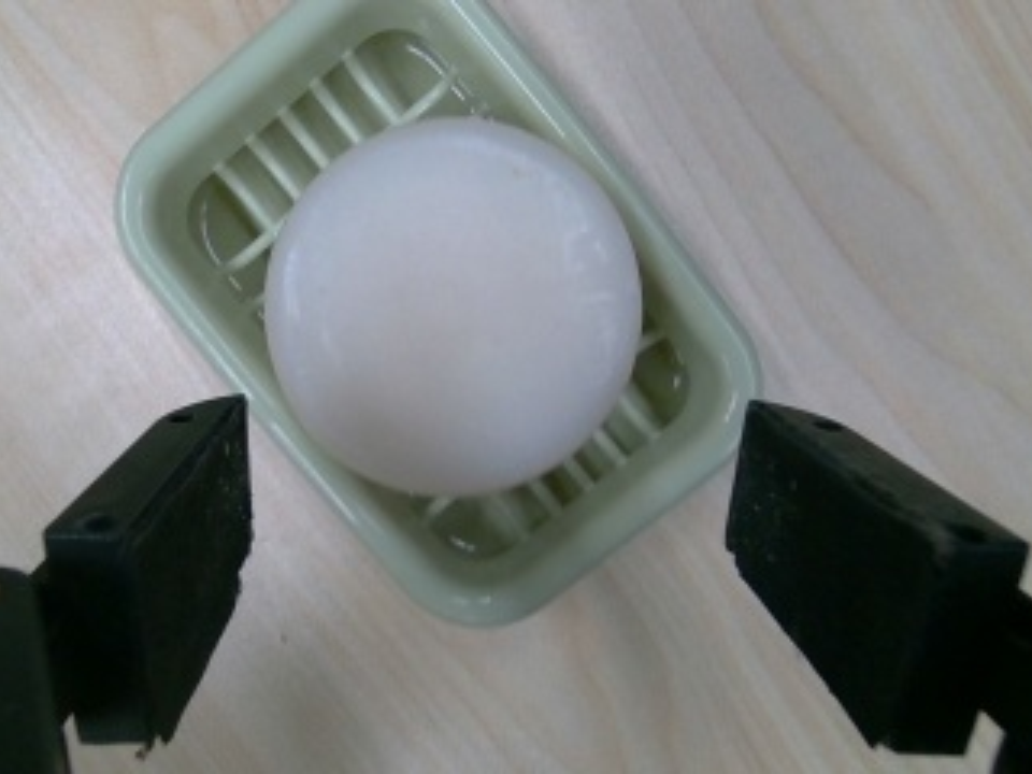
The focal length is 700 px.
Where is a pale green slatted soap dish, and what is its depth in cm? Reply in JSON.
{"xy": [159, 172], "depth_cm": 13.5}
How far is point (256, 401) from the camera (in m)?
0.140
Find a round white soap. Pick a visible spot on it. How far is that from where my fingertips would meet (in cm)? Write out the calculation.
Where the fingertips would meet: pixel (476, 427), depth ≈ 11.2 cm
Round white soap: pixel (456, 304), depth ≈ 11.4 cm
Ahead = object depth − fingertip depth = 11.4 − 11.2 = 0.2 cm
Right of the fingertips ≈ -0.3 cm
Down from the fingertips ≈ -2.0 cm
Distance = √(ahead² + right² + down²) = √(0.2² + (-0.3)² + (-2.0)²) = 2.0 cm
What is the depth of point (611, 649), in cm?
17.6
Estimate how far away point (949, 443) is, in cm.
16.7
